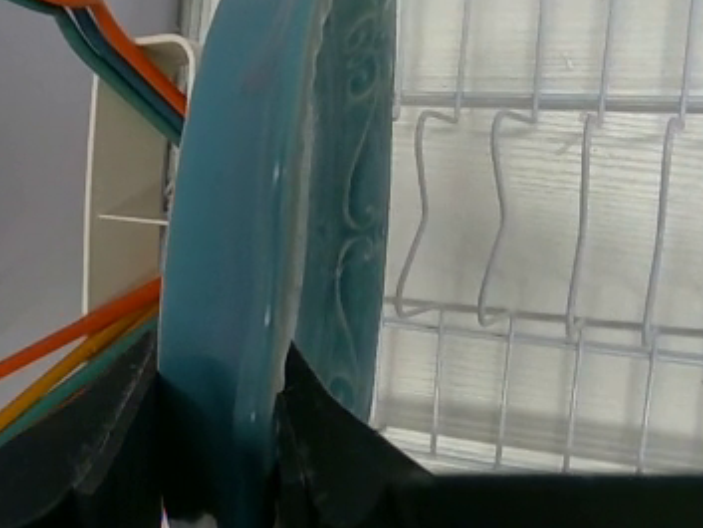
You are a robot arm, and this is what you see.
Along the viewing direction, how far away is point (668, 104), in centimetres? Approximately 37 centimetres.
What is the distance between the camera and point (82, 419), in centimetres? 10 centimetres.
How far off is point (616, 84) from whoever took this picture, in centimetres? Maybe 37 centimetres.
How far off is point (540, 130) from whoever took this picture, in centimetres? I'd estimate 38 centimetres.
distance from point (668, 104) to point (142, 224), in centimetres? Looks like 24 centimetres.
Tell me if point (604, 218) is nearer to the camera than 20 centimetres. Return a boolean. false
